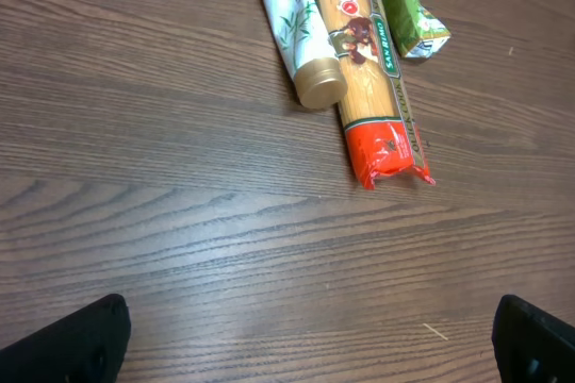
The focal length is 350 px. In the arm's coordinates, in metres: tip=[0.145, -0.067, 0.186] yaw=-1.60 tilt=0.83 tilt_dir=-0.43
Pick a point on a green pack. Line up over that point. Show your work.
Green pack: pixel (422, 35)
Where the gripper would land: (206, 301)
Error right in the image ~ 0.205 m
Error up in the image ~ 0.286 m
Image right, in the arm's axes = (cos(yaw), sin(yaw)) = (cos(-1.60), sin(-1.60)) = (-0.029, -1.000)
Image up, in the arm's axes = (-sin(yaw), cos(yaw)) = (1.000, -0.029)
Move = error right * image right + error up * image up = 0.205 * (-0.029, -1.000) + 0.286 * (1.000, -0.029) = (0.280, -0.213) m
Target = tip + move = (0.145, -0.067) + (0.280, -0.213) = (0.425, -0.280) m
Length of the move = sqrt(0.280**2 + (-0.213)**2) = 0.352 m
Already lined up (within 0.02 m)? 0.352 >= 0.02, so no
